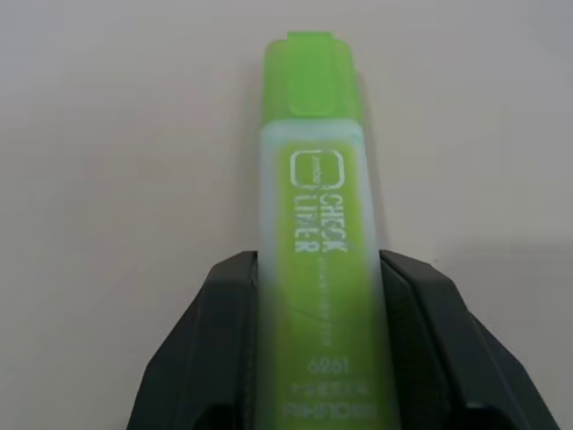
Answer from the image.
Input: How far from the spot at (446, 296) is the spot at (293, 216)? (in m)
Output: 0.035 meters
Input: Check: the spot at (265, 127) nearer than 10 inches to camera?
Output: yes
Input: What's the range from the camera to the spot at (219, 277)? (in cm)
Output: 7.8 centimeters
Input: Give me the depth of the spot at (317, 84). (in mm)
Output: 115 millimeters
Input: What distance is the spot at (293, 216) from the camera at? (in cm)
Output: 9.4 centimeters
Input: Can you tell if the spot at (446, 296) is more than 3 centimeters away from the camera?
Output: yes
